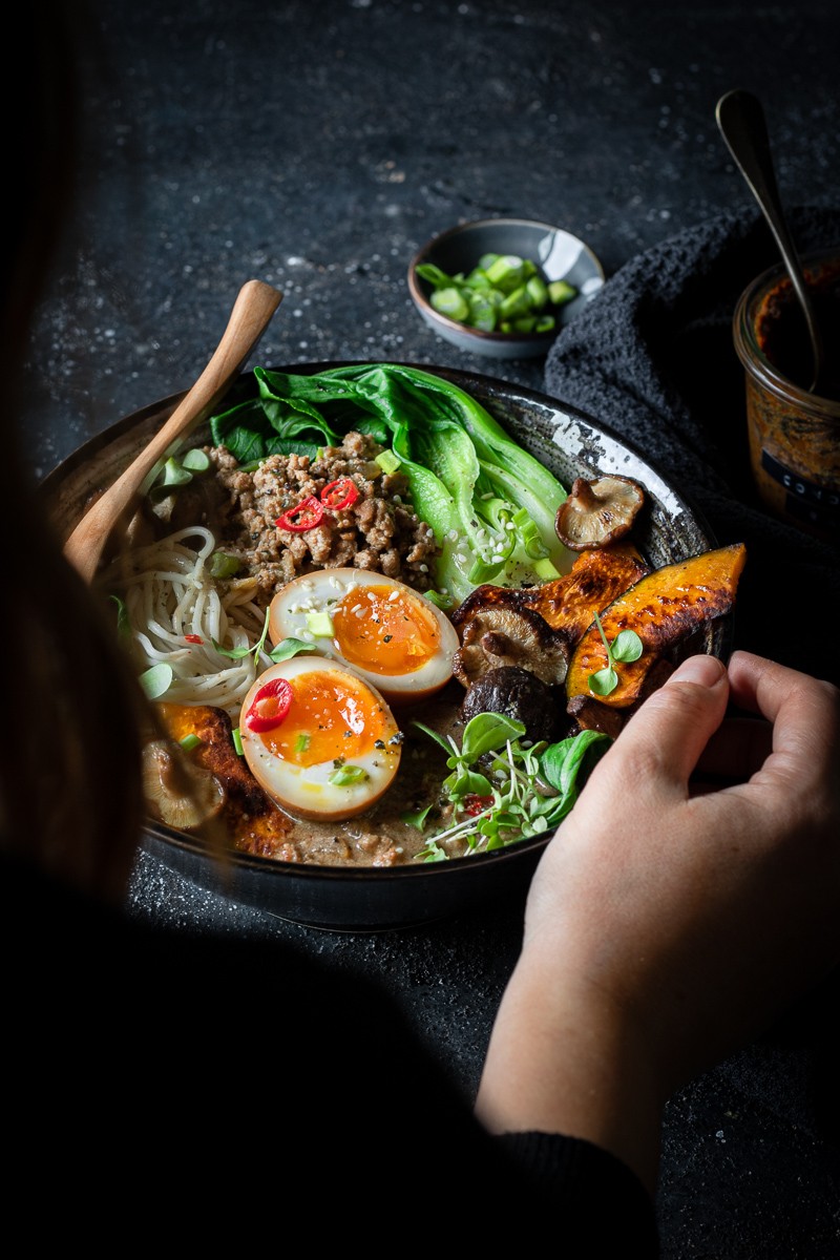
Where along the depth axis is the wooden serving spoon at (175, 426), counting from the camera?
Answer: 51.2 cm
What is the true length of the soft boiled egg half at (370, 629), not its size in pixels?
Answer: 5.6 cm
